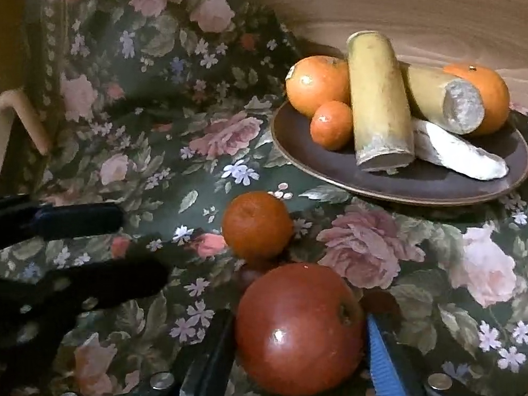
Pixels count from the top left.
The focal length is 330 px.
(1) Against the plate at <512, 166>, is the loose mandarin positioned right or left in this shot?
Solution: Left.
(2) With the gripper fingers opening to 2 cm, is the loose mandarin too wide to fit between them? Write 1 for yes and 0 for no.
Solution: 1
